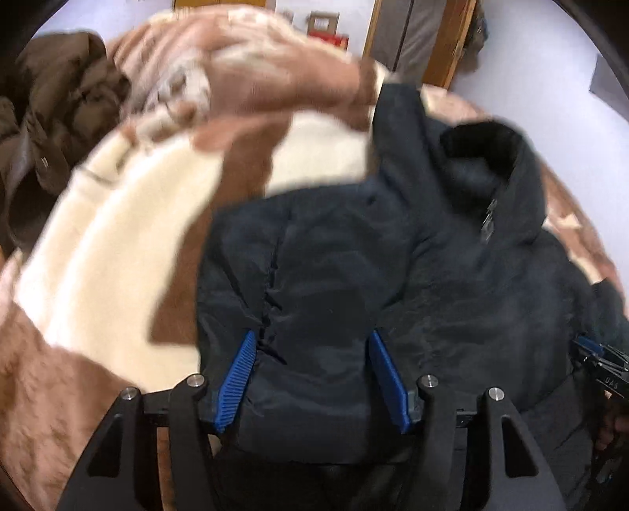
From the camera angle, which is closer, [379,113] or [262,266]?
[262,266]

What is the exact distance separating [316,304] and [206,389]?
6.6cm

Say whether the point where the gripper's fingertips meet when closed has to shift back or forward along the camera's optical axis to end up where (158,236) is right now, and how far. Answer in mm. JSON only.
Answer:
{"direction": "forward", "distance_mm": 52}

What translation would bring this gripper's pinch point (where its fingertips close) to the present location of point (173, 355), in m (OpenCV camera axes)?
(-0.089, 0.021, 0.002)

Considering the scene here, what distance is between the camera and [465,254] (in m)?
0.172

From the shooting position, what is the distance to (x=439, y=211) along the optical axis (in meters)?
0.194

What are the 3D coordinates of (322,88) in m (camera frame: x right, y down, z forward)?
(0.019, -0.311, 0.328)

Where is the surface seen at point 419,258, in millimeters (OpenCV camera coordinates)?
(77, -8, 160)

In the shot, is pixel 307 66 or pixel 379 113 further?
pixel 307 66

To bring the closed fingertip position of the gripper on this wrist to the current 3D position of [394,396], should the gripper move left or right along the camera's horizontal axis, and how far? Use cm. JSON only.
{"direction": "right", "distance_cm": 2.9}

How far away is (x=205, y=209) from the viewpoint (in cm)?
20.6

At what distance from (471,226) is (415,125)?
0.125m

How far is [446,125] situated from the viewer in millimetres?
277

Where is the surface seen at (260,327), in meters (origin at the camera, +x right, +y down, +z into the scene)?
(-0.025, 0.028, 0.115)

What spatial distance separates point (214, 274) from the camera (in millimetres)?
126

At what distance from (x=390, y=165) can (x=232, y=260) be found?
177 mm

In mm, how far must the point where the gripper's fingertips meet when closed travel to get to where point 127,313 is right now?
137

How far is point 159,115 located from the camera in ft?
0.792

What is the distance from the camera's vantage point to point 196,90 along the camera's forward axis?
26.1cm

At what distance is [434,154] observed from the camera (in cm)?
21.3

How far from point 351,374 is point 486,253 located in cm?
17.4

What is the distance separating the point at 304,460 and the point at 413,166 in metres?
0.241

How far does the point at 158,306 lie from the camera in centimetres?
15.0

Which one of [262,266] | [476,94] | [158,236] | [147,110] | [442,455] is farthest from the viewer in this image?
[476,94]

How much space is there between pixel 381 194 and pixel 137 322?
0.713 feet

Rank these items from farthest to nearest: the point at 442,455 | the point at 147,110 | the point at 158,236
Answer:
the point at 147,110
the point at 158,236
the point at 442,455

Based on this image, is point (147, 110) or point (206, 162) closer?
point (206, 162)
